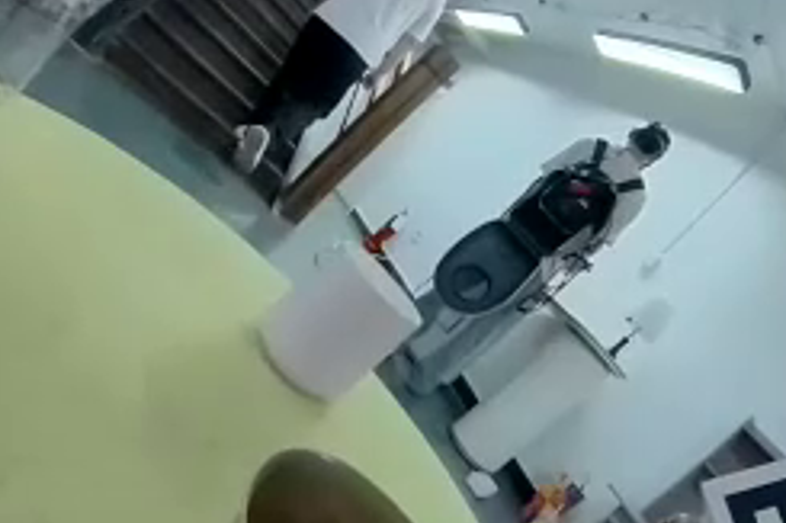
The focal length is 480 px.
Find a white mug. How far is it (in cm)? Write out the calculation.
Position in the image: (332, 335)
Edges: (292, 279), (376, 363)
Apparent span = sqrt((376 - 292)^2 + (363 - 279)^2) = 119 px
True span ≈ 8.2 cm
Depth = focal length * true span / apparent span = 480 * 8.2 / 119 = 33.1 cm
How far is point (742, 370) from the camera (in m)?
1.797
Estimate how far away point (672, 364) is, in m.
2.010
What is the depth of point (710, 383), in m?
1.857
